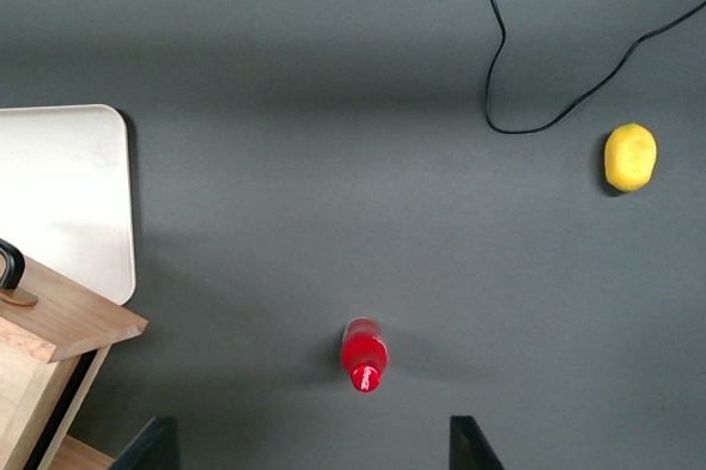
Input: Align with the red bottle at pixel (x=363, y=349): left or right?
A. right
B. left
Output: A
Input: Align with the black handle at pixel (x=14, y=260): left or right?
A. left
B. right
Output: A
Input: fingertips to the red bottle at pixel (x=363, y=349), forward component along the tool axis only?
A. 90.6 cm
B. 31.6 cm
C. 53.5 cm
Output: B
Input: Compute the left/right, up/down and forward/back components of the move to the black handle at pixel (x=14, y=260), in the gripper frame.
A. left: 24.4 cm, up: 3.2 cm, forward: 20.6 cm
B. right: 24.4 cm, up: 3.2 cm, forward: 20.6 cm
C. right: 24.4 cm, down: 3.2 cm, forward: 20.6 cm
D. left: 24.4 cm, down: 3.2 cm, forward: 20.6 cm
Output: A
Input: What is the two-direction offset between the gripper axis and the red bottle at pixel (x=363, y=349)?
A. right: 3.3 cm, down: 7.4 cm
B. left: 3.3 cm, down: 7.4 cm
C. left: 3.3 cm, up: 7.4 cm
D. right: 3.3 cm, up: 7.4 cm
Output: A
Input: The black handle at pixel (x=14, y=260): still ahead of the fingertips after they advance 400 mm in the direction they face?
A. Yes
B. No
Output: B
